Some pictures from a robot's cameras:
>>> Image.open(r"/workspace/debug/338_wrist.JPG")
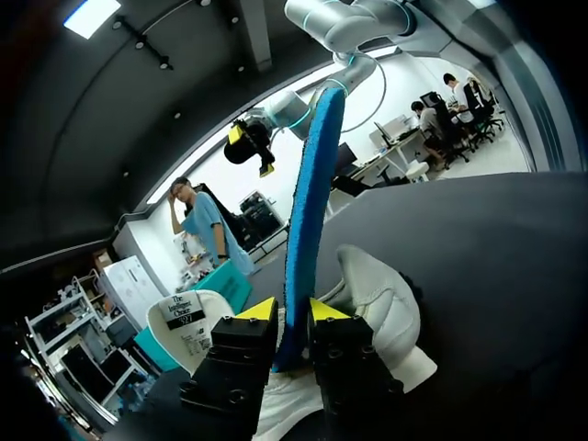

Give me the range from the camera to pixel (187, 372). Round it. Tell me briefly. Its depth is about 31 cm.
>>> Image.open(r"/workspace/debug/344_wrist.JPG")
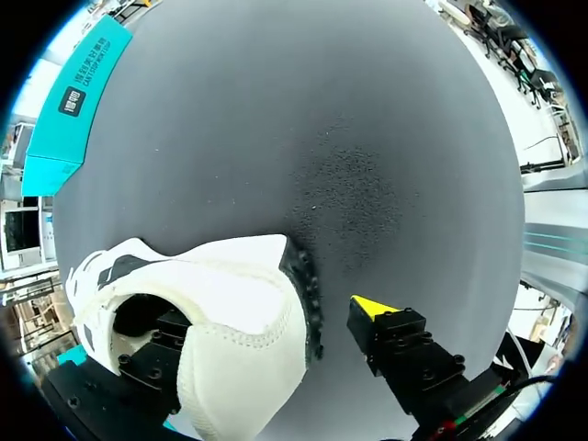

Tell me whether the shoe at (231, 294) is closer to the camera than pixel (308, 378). Yes
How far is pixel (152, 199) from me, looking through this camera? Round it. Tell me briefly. The depth is 15 cm.
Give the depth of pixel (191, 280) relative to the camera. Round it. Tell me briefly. The camera is 7 cm from pixel (191, 280).
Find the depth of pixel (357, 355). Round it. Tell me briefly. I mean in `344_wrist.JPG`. About 14 cm.
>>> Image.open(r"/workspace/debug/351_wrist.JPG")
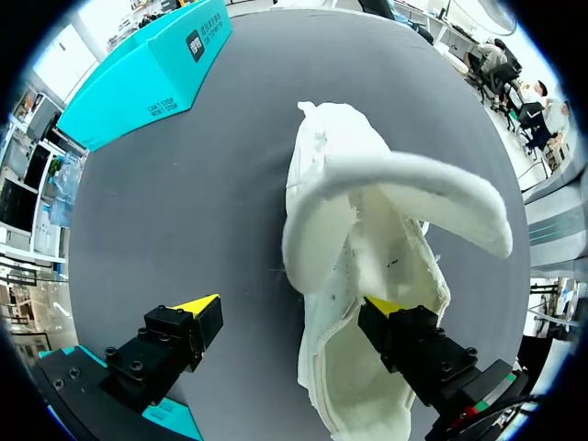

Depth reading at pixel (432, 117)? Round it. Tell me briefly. Pixel (432, 117) sits about 22 cm away.
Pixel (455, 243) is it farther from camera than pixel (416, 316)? Yes
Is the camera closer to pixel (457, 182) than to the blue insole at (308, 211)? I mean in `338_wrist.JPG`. No
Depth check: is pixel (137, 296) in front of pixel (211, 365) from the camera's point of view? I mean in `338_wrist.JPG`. No
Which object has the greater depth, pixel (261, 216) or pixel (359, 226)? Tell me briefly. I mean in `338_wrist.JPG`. That would be pixel (261, 216).
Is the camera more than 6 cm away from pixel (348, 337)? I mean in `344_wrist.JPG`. Yes
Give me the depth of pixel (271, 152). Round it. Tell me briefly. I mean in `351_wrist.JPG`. 20 cm from the camera.
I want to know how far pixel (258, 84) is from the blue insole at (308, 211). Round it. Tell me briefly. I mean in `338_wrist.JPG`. I'd say 347 cm.
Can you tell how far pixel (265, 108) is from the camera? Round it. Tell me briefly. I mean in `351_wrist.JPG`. Roughly 22 cm.
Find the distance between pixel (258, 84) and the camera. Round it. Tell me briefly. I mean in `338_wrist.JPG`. Close to 258 cm.
